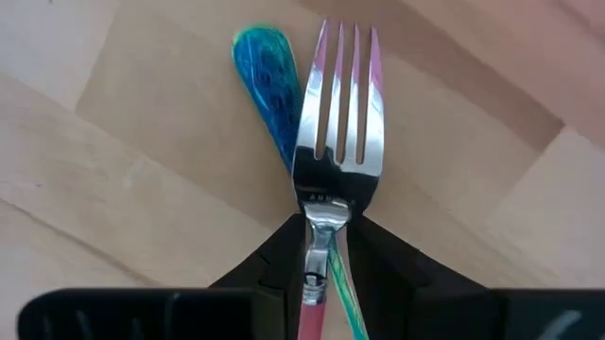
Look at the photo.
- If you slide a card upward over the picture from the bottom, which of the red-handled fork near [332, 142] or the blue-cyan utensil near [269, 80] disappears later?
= the blue-cyan utensil
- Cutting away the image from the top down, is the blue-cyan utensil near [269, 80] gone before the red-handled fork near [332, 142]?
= yes
